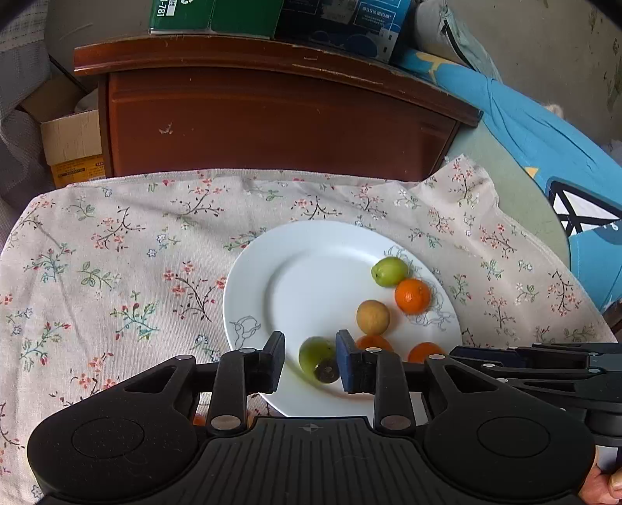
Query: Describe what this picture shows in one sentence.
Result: A black gripper reaches over a white plate holding small green, orange and tan fruits on a flowered cloth, with a reddish-brown wooden piece of furniture and some boxes behind it.
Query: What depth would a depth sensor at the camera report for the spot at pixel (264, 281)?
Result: around 22.6 cm
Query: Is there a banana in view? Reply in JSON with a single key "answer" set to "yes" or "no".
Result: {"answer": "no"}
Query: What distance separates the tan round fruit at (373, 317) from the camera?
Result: around 21.1 cm
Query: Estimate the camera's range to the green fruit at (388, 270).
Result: around 24.9 cm
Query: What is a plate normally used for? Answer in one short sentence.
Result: It is used for holding or serving food.
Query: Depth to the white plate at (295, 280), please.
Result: around 24.1 cm
